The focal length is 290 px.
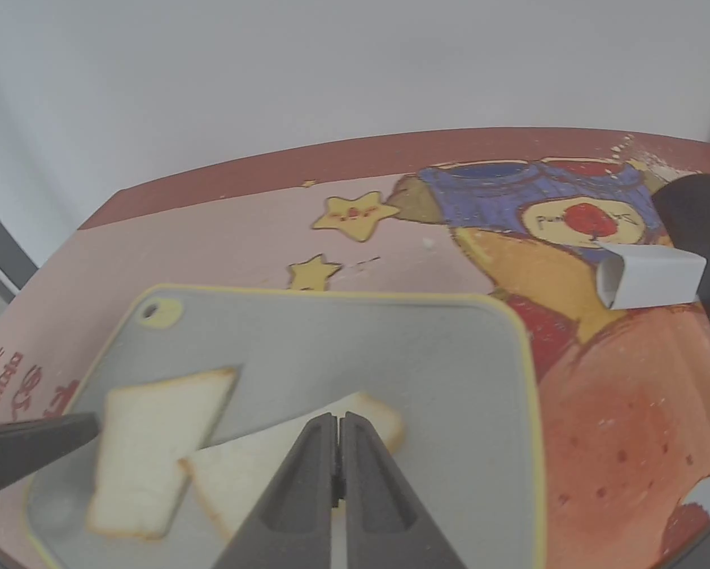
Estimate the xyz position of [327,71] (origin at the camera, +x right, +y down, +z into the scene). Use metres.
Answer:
(-0.028, -0.230, 0.271)

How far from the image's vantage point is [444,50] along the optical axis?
9.33 inches

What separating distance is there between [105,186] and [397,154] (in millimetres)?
545

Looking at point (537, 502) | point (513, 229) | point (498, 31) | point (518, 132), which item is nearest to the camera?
point (537, 502)

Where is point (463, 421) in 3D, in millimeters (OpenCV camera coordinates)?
(41, 52, 103)

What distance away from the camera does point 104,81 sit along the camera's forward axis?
11.37 inches

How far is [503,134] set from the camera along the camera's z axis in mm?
270

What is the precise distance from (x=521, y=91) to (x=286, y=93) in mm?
260

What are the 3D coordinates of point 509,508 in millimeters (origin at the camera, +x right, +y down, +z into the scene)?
(52, 74, 78)

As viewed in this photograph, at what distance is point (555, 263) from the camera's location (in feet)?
0.482

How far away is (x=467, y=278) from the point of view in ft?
0.500

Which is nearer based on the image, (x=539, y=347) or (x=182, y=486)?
(x=182, y=486)

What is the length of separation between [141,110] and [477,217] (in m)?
0.460

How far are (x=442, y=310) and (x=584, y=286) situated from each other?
79mm

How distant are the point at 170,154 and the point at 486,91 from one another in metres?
0.434

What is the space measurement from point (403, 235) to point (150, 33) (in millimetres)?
407

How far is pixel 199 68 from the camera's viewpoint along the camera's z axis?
278mm

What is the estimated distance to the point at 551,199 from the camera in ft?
0.604

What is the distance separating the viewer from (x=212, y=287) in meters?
0.184

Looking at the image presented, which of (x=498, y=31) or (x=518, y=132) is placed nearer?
(x=498, y=31)

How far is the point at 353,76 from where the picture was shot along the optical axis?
0.271m

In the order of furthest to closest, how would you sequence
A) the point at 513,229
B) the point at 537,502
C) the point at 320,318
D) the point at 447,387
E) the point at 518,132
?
1. the point at 518,132
2. the point at 513,229
3. the point at 320,318
4. the point at 447,387
5. the point at 537,502

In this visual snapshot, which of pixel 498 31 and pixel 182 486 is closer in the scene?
pixel 182 486
